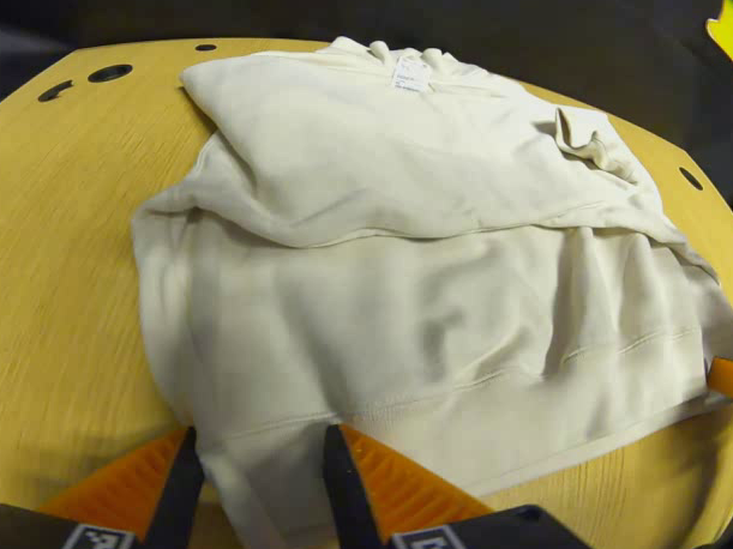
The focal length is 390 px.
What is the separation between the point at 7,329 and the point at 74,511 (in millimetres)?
143

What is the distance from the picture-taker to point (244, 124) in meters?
0.233

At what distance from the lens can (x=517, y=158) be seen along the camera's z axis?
0.282 m

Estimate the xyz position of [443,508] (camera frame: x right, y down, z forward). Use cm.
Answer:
(2.6, 7.1, 8.6)

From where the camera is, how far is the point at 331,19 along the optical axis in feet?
1.227

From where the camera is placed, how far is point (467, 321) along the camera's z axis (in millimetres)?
179

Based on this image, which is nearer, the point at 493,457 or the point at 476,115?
the point at 493,457

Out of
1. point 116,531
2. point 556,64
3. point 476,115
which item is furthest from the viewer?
point 556,64

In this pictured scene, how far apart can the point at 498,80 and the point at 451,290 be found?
1.198 feet

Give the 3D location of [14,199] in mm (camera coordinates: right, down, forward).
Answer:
(-247, -65, 184)

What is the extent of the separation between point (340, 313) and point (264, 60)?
0.906 ft

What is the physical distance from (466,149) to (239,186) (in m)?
0.174

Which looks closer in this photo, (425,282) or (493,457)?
(493,457)

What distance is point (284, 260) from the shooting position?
0.605 feet

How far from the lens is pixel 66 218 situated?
0.183m

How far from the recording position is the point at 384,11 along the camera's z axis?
14.19 inches

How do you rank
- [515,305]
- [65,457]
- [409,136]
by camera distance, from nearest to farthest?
[65,457] < [515,305] < [409,136]

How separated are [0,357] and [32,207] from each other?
0.127m

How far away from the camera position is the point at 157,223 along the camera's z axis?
18.2 centimetres

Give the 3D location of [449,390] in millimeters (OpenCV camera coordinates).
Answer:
(37, 54, 154)

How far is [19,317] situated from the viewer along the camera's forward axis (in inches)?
5.47

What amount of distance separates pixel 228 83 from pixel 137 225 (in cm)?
17.1

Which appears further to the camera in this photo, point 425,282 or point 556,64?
point 556,64
